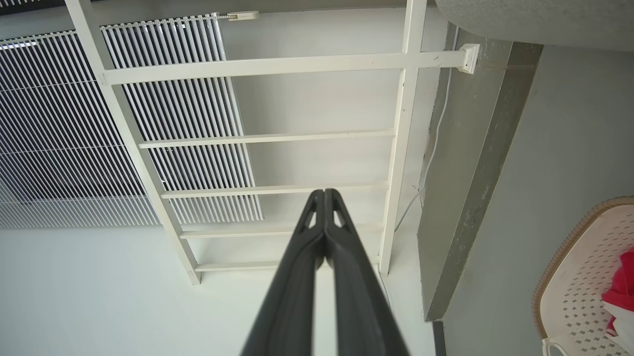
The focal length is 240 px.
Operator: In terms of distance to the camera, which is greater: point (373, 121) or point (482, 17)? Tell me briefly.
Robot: Probably point (373, 121).
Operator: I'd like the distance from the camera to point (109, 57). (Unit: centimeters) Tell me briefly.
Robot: Roughly 64.1 cm.
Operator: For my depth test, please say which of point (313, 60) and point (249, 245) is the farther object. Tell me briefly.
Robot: Point (249, 245) lies farther out.
